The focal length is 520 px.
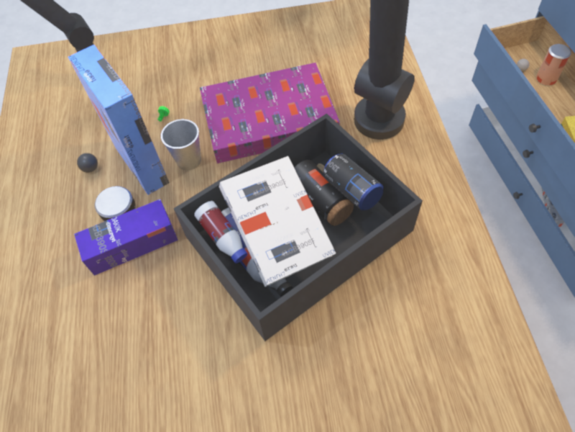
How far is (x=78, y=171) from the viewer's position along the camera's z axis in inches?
49.93

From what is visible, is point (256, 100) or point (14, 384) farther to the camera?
point (256, 100)

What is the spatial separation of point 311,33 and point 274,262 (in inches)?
31.38

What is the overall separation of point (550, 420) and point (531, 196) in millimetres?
1098

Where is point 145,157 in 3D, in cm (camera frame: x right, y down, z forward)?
(-30.7, -12.7, 112.6)

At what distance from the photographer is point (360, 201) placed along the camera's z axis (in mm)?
1043

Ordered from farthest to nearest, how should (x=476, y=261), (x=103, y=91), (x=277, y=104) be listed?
(x=277, y=104) > (x=476, y=261) > (x=103, y=91)

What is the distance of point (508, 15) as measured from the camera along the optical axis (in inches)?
99.14

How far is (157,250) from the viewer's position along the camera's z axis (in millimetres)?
1141

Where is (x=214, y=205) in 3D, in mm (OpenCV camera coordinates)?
(-145, -21, 1032)

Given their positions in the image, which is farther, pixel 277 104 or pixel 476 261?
pixel 277 104

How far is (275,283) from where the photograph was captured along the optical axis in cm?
99.9

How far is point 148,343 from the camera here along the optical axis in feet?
3.387

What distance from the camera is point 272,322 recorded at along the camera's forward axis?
0.975 metres

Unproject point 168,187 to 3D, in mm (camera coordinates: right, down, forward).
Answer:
(-281, -67, 1228)

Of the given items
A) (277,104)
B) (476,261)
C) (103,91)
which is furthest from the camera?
(277,104)

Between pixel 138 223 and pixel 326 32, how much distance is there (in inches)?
31.09

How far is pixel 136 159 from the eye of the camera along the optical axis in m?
1.115

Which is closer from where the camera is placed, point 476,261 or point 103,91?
point 103,91

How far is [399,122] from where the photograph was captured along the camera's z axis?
1.250m

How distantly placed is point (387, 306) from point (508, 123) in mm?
1030

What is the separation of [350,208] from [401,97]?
286 mm

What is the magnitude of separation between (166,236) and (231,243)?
0.195 metres
